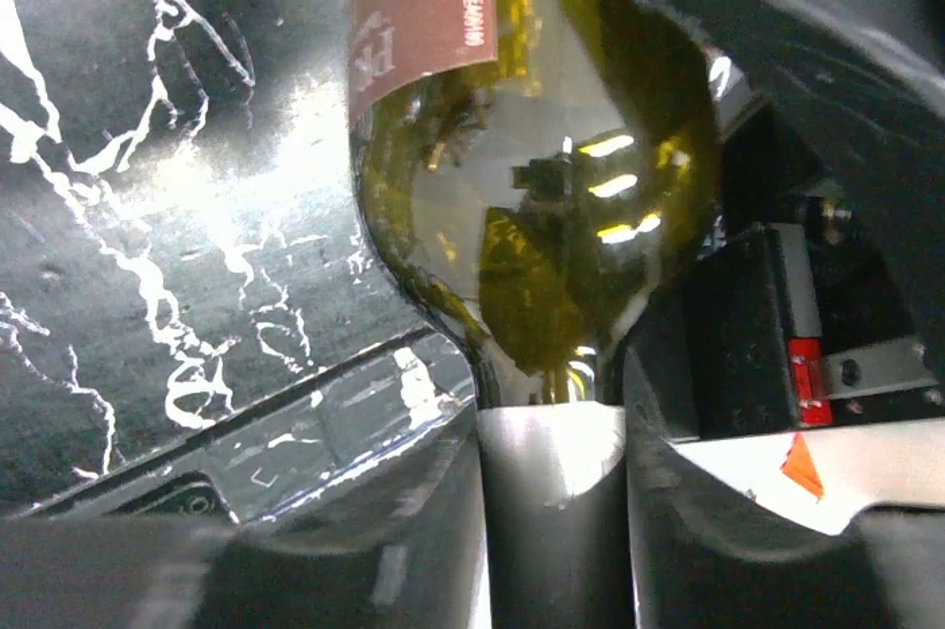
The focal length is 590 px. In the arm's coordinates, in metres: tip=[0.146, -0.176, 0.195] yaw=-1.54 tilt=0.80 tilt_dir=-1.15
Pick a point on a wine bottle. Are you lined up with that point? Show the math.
Wine bottle: pixel (536, 151)
Going straight down, the gripper lands at: (277, 202)
Error right in the picture ~ -0.012 m (measured in the arm's xy plane; from this camera angle, the point appears right of the landing spot)
Error up in the picture ~ 0.068 m
Picture right, in the arm's axes = (cos(yaw), sin(yaw)) = (cos(-1.54), sin(-1.54)) = (0.031, -1.000)
Picture up, in the arm's axes = (-sin(yaw), cos(yaw)) = (1.000, 0.031)
Move = error right * picture right + error up * picture up = -0.012 * (0.031, -1.000) + 0.068 * (1.000, 0.031) = (0.068, 0.014) m
New position = tip + move = (0.146, -0.176) + (0.068, 0.014) = (0.214, -0.162) m
Distance to move = sqrt(0.068**2 + 0.014**2) = 0.069 m
Lined up (within 0.02 m)? 0.069 >= 0.02, so no
